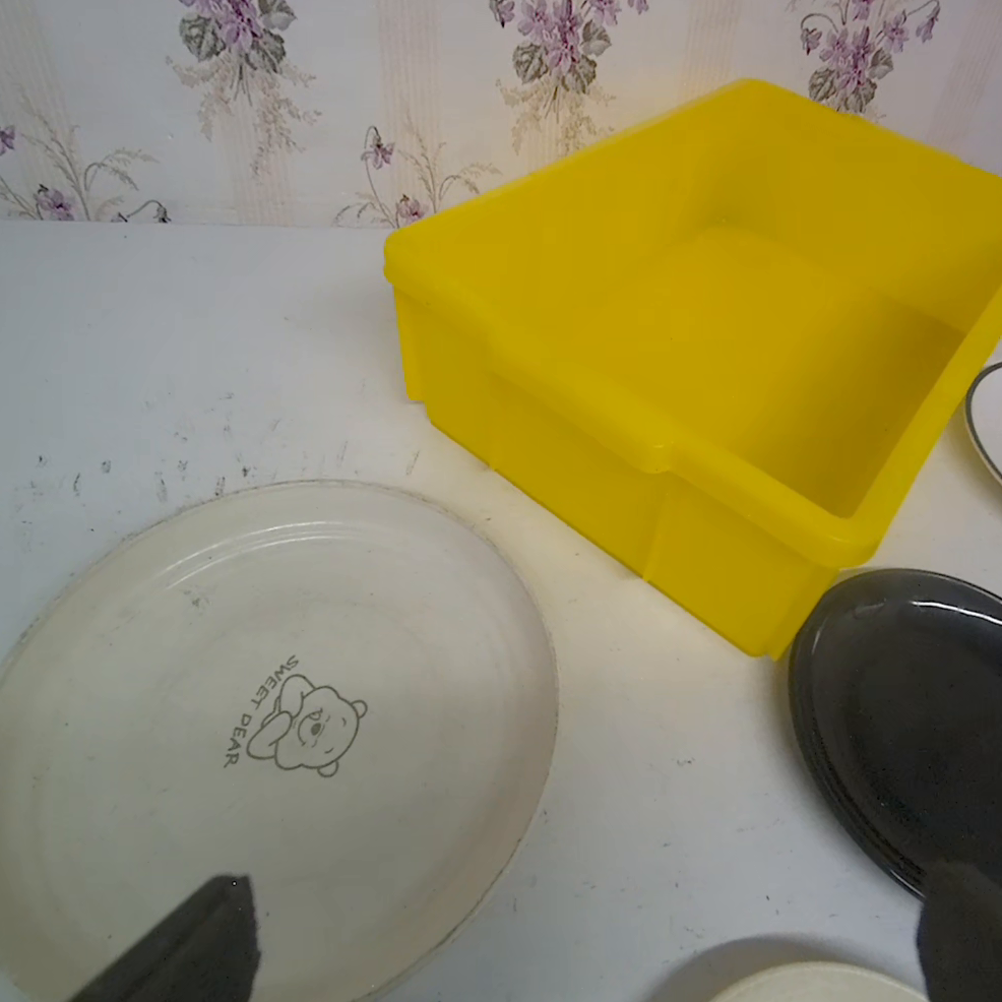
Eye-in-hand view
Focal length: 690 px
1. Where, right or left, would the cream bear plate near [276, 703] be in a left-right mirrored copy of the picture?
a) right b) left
a
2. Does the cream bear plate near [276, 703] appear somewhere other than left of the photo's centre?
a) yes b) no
b
